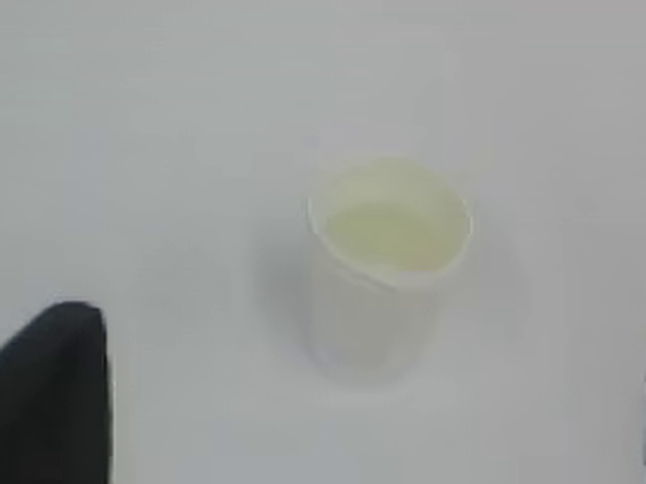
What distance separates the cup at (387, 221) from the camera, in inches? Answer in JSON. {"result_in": 19.7}
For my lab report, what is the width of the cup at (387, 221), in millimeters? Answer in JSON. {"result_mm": 62}
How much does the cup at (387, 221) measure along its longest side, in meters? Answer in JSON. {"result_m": 0.095}
